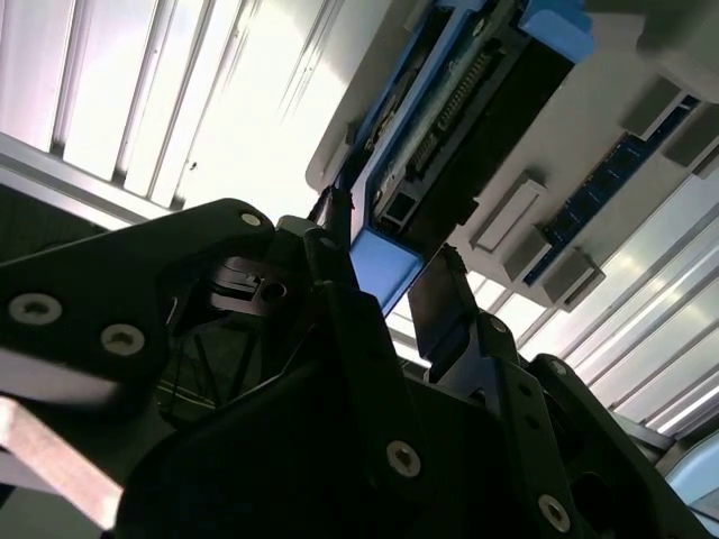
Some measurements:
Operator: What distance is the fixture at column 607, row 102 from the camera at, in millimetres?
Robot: 251
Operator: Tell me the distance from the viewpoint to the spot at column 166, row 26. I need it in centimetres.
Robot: 24
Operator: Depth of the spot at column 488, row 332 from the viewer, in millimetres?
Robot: 115
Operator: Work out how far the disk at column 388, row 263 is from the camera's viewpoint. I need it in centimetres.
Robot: 13
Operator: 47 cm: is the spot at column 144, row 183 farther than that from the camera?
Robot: no
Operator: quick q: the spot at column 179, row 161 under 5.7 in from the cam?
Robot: no
